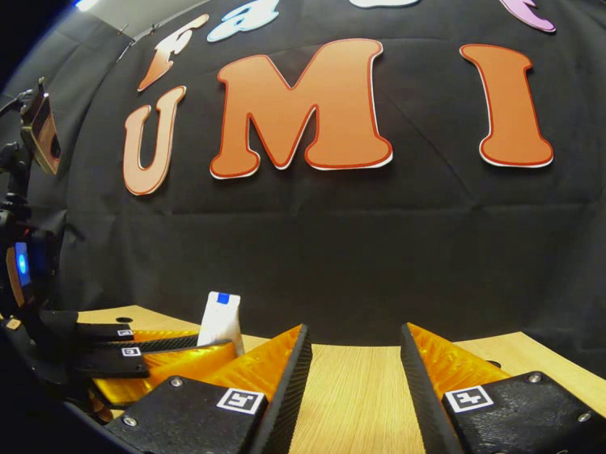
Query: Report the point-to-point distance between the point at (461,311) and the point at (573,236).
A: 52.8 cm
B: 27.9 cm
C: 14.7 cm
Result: B
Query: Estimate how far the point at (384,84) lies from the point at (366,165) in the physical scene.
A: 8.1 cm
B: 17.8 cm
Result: B
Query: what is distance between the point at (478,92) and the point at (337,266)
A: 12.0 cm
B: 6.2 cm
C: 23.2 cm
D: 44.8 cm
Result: D
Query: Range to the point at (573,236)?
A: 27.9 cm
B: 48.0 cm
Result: A
